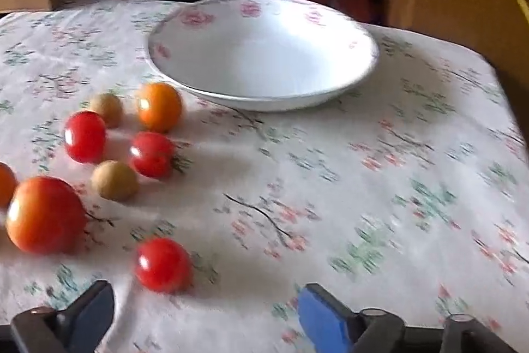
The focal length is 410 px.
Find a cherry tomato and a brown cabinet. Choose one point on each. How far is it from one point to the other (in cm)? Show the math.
Cherry tomato: at (163, 264), depth ≈ 18.5 cm
Brown cabinet: at (526, 37), depth ≈ 30.5 cm
Gap in the image plane ≈ 40.9 cm
Depth gap = 30.5 - 18.5 = 12.0 cm
Distance = √(gap in the image plane² + depth gap²) = √(40.9² + 12.0²) = 42.6 cm
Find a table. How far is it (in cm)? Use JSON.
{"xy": [448, 199], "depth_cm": 21.9}
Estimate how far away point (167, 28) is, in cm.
32.6
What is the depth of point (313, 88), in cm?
29.3
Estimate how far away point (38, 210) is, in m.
0.19
